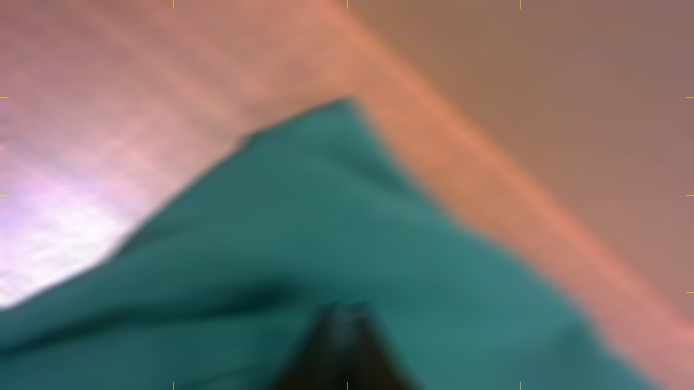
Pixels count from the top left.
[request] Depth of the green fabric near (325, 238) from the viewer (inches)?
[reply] 6 inches.
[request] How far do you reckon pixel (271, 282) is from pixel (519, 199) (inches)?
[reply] 8 inches.
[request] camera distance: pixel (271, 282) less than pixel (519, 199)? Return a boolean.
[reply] True
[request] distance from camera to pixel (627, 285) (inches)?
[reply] 11 inches.
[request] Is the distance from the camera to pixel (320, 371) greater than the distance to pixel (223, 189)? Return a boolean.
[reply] False
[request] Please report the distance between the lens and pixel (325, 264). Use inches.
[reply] 6 inches.
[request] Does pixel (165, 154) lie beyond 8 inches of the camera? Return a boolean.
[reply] False
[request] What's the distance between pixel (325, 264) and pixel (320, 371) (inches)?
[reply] 4 inches.
